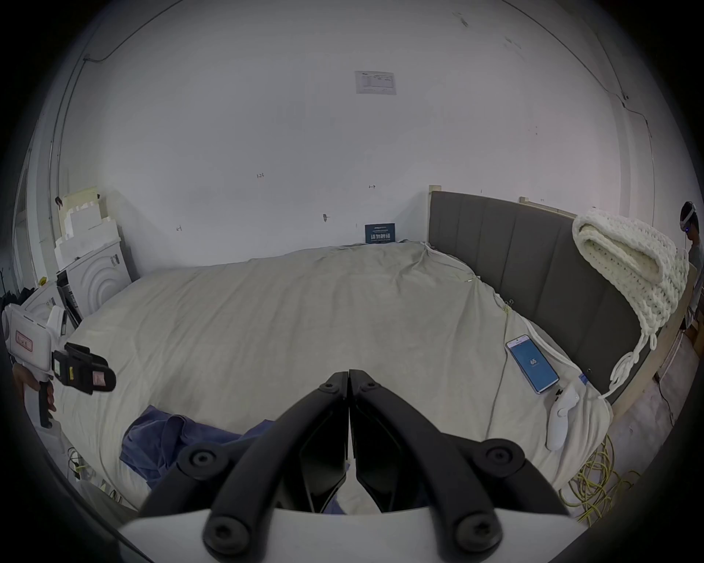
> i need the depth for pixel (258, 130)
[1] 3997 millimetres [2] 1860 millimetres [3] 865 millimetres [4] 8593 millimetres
3
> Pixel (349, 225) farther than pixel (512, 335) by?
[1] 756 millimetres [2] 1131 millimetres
1
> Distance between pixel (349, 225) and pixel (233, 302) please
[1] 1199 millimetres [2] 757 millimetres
2
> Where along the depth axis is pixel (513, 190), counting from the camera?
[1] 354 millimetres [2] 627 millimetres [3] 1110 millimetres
3
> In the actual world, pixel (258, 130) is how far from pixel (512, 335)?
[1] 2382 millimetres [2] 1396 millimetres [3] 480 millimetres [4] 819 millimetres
2
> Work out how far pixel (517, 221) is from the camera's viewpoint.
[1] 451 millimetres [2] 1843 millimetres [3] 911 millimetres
1
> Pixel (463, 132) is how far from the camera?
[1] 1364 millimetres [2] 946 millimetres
2
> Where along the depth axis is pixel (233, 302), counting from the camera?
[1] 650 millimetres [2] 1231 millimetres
1
